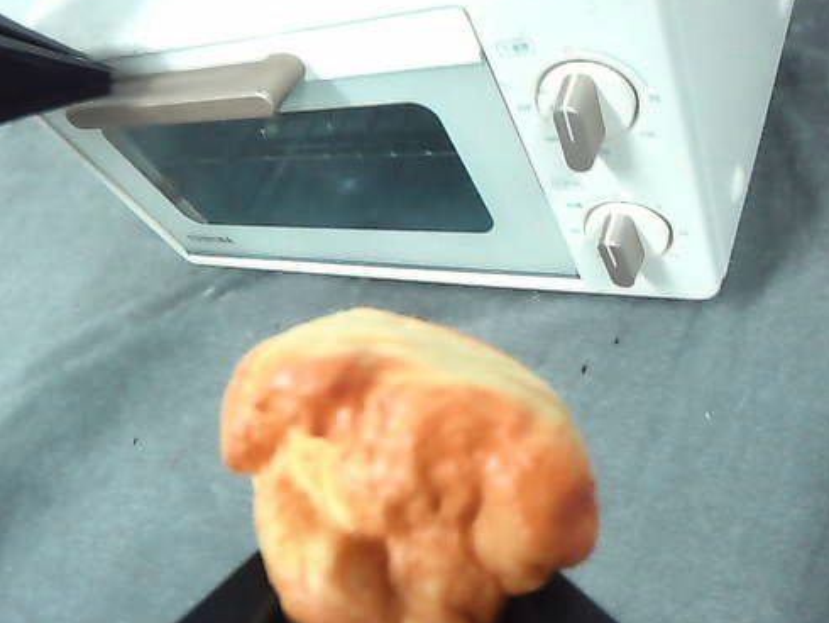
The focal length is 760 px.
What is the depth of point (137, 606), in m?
0.444
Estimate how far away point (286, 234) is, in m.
0.476
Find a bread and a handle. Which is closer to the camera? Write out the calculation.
Bread: pixel (420, 468), depth ≈ 8.3 cm
Handle: pixel (236, 90), depth ≈ 31.8 cm
Comparison: 8.3 < 31.8
Closer: bread
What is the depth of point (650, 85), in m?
0.260
